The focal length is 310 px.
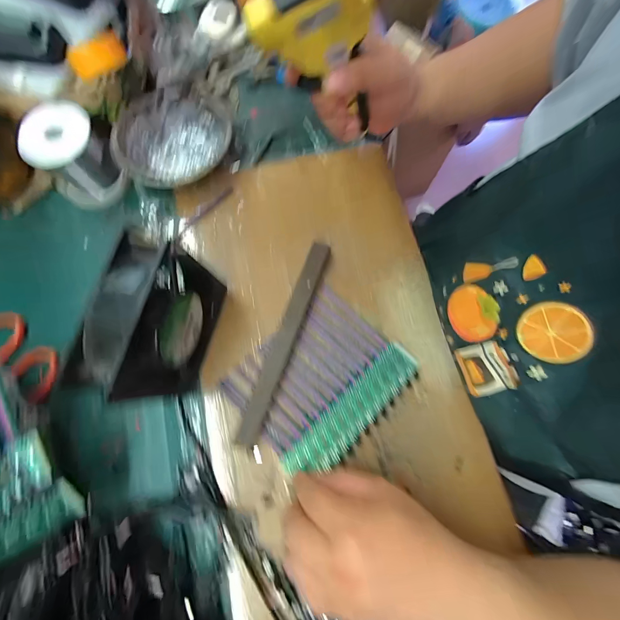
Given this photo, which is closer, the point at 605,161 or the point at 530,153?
the point at 605,161

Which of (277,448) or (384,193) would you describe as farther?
(384,193)

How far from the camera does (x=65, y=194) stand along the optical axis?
350mm

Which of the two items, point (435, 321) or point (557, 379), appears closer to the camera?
point (557, 379)

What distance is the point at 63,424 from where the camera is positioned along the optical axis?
0.972 feet

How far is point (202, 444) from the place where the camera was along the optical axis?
0.29m

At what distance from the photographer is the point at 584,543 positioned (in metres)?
0.58

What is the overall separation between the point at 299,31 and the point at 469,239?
0.22 m

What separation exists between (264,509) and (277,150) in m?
0.39

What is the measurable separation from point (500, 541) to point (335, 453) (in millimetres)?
155

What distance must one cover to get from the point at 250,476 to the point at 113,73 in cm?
43.0

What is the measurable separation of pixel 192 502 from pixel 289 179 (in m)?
0.35

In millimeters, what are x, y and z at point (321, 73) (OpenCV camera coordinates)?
(9, -202, 262)

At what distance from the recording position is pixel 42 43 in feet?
0.99

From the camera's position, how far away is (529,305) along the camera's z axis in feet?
0.80

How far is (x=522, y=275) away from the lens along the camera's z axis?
0.24 m

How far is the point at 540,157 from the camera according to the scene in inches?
9.09

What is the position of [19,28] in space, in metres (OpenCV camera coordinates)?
(-0.294, -0.285, 0.310)

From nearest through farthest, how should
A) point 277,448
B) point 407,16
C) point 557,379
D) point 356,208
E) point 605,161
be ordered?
point 605,161 < point 557,379 < point 277,448 < point 356,208 < point 407,16

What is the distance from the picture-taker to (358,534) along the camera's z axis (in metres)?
0.19

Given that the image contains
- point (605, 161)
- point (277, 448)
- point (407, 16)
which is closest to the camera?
point (605, 161)

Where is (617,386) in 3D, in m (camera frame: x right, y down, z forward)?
(0.200, 0.050, 0.200)
